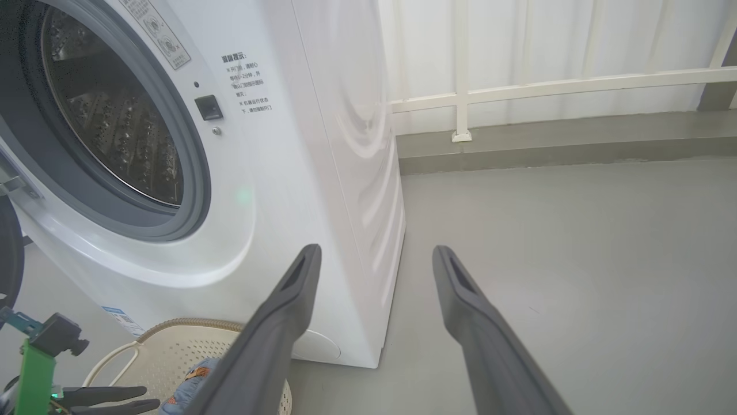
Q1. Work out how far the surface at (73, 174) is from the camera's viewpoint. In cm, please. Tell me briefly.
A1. The surface at (73, 174) is at a depth of 39.7 cm.

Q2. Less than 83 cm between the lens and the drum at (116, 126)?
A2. Yes

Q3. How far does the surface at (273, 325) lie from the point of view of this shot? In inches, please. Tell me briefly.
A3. From where the picture was taken, the surface at (273, 325) is about 2.8 in away.

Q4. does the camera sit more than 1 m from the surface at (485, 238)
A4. No

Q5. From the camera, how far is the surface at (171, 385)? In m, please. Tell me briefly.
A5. The surface at (171, 385) sits 0.481 m from the camera.

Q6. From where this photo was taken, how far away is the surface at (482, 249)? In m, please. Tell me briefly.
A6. The range from the camera to the surface at (482, 249) is 0.664 m.

